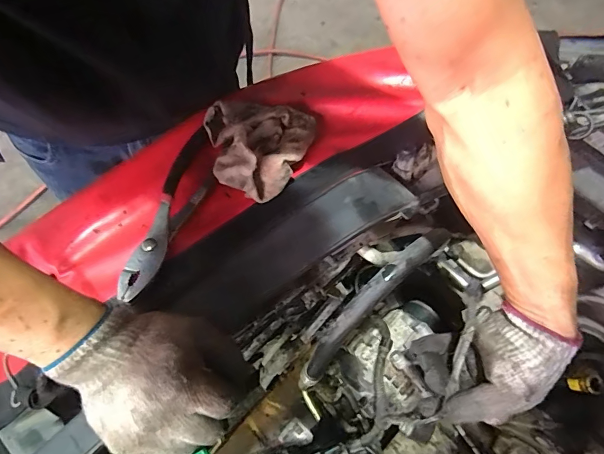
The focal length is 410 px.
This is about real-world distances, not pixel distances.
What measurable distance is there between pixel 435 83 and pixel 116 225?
1.122ft

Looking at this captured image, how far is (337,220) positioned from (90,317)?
0.231 m

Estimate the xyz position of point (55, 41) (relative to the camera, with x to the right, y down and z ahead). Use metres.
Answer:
(-0.170, -0.127, 0.280)

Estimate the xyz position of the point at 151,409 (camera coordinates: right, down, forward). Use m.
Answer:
(-0.107, 0.130, 0.289)

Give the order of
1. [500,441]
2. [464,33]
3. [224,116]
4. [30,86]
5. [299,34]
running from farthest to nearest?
[299,34] → [500,441] → [224,116] → [30,86] → [464,33]

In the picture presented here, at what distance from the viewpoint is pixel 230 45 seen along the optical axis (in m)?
0.456

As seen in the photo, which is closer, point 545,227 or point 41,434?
point 545,227

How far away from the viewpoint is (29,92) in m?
0.318

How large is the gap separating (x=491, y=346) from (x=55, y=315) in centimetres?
36.9

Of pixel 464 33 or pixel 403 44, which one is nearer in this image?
pixel 464 33

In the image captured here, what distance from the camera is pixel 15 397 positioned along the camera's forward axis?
1.153 feet

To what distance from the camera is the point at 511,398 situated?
35.1cm

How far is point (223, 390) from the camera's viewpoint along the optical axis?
12.40 inches

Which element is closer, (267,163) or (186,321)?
(186,321)

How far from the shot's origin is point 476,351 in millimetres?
414

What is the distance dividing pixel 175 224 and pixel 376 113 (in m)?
0.268

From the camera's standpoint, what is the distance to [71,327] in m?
0.289

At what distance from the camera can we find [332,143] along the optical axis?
471 millimetres

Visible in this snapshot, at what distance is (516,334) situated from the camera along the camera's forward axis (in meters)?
0.369

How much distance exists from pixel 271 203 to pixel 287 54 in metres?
1.447

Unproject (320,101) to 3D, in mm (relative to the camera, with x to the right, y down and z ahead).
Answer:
(23, -157, 507)

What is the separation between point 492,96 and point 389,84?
0.248 metres

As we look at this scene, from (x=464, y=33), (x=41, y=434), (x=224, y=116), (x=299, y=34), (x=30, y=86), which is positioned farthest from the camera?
(x=299, y=34)
